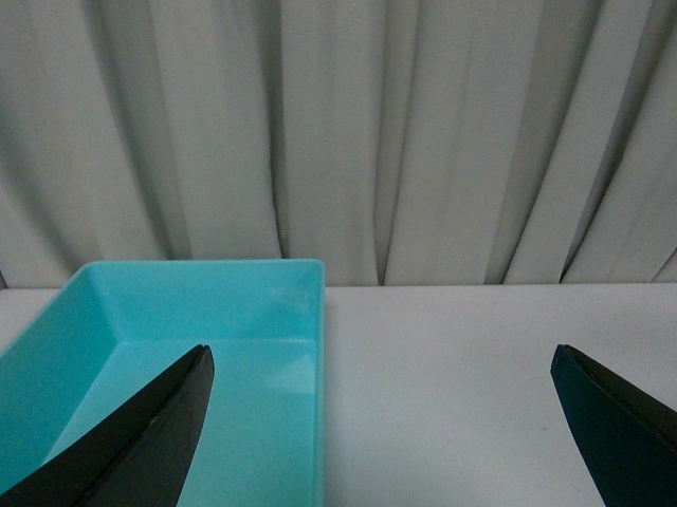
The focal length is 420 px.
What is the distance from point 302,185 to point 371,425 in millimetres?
262

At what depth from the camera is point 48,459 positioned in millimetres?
349

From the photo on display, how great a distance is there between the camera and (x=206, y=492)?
325mm

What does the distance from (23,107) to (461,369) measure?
544mm

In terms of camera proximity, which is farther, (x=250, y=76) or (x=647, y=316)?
(x=647, y=316)

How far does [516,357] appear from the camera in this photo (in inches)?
18.04

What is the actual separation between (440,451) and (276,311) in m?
0.21

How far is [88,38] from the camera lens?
1.259 feet

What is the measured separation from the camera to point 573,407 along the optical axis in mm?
93

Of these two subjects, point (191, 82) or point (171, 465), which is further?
point (191, 82)

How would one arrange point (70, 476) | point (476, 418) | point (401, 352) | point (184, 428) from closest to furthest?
point (70, 476), point (184, 428), point (476, 418), point (401, 352)

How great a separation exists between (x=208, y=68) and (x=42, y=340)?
28.8 centimetres

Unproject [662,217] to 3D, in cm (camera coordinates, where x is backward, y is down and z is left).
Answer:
(-51.0, -5.2, -39.6)

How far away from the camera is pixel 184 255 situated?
553mm

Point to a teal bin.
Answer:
(213, 301)

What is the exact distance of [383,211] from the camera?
51.5 cm

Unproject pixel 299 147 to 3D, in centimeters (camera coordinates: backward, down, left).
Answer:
(-45.1, -12.0, 4.1)

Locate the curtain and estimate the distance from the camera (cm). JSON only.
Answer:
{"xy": [423, 138], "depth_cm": 44.9}

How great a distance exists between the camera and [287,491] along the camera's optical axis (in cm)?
32.7
